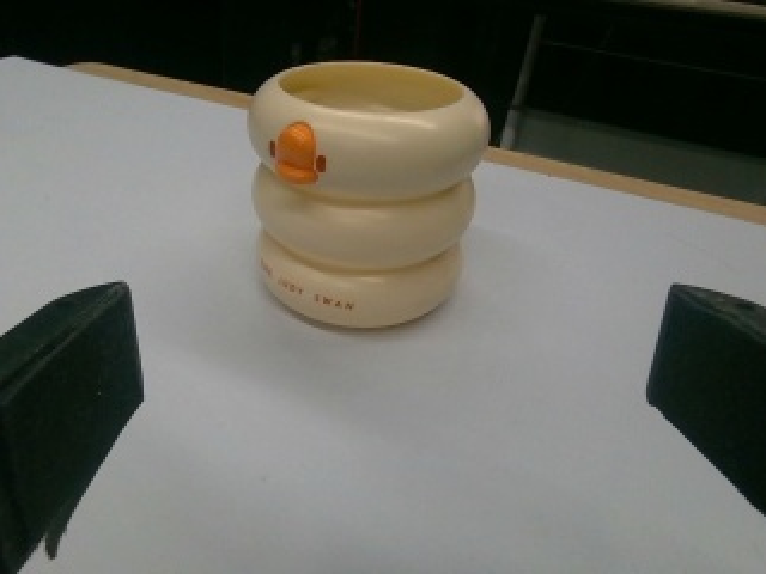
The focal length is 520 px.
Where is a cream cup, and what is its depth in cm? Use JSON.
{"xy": [367, 130], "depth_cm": 18.5}
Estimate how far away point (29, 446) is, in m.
0.06
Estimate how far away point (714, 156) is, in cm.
141.1
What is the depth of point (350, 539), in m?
0.16
